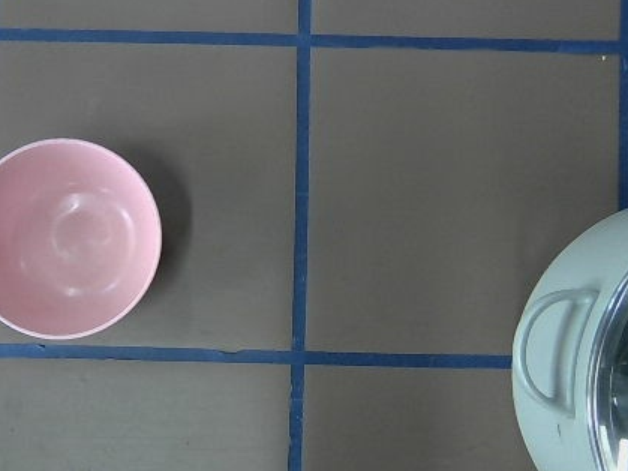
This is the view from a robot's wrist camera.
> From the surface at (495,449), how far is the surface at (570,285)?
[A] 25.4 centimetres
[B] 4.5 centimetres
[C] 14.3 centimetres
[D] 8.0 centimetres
C
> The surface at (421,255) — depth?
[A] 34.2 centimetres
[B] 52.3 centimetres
B
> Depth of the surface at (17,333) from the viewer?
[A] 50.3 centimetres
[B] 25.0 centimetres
A
